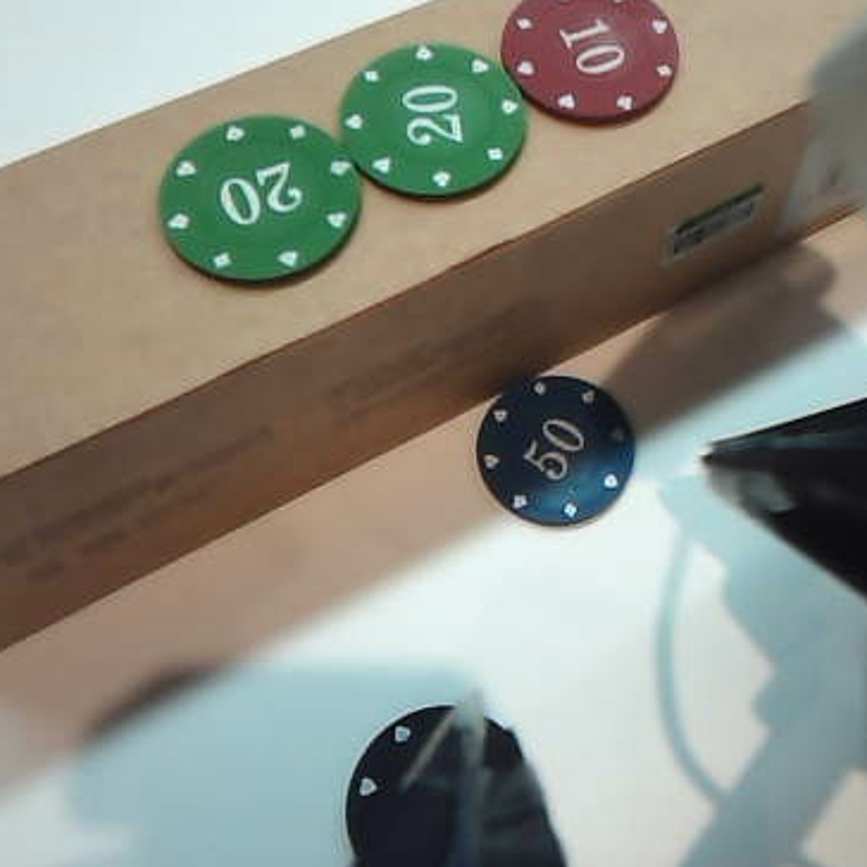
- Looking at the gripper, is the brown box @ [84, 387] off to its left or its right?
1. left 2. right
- 1.
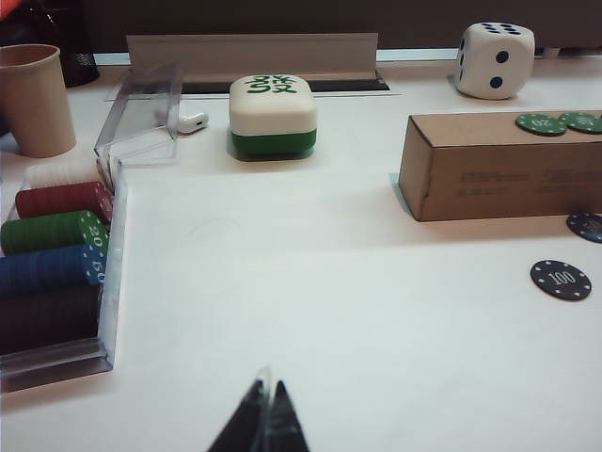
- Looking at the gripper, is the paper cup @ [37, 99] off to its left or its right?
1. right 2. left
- 2.
